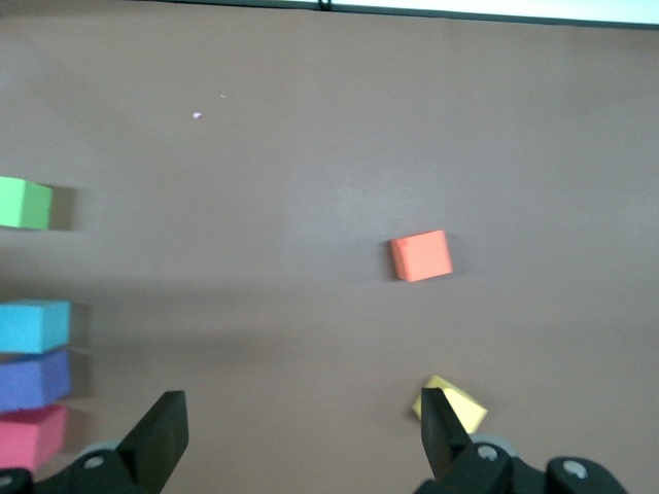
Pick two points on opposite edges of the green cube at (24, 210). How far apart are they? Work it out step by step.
Real size ≈ 5.9 cm
Endpoints: (23, 228), (26, 182)
Apparent size = √((26 - 23)² + (228 - 182)²) = 46 px
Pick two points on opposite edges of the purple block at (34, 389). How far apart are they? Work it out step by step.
Real size ≈ 6.6 cm
Endpoints: (31, 356), (37, 408)
Apparent size = √((37 - 31)² + (408 - 356)²) = 52 px
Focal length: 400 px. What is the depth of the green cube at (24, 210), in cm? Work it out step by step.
Distance = focal length · real size / apparent size = 400 · 5.9 / 46 = 51.3 cm
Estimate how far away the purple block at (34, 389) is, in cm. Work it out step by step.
Distance = focal length · real size / apparent size = 400 · 6.6 / 52 = 50.8 cm
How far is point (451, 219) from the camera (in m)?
0.597
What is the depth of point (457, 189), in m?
0.598
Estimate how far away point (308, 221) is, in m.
0.582
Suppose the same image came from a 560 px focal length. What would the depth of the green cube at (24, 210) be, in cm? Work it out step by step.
Distance = focal length · real size / apparent size = 560 · 5.9 / 46 = 71.8 cm
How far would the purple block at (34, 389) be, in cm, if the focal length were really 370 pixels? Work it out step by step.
Distance = focal length · real size / apparent size = 370 · 6.6 / 52 = 47.0 cm
